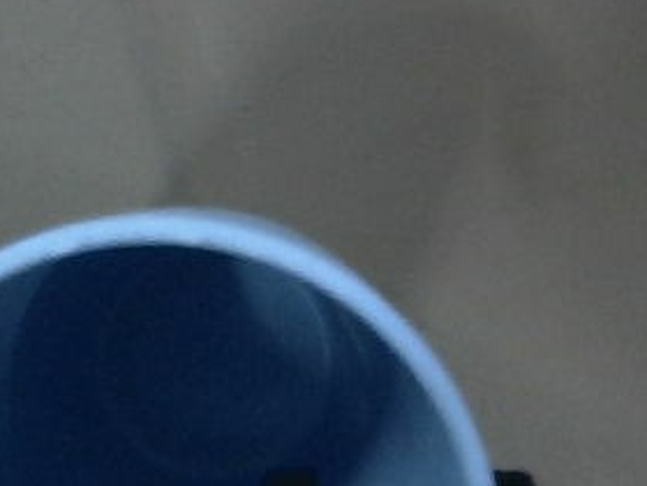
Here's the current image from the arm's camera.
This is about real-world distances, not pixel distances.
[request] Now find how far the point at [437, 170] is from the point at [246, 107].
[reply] ~4.2 cm.
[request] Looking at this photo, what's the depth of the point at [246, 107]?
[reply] ~22.0 cm.
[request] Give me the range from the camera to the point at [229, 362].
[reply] ~22.8 cm.
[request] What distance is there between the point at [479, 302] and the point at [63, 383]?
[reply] ~8.5 cm.
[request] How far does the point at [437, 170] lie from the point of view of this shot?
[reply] ~22.2 cm.
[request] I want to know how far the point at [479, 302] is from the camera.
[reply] ~22.6 cm.
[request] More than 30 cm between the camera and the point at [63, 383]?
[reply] No.
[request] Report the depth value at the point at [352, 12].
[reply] ~21.7 cm.
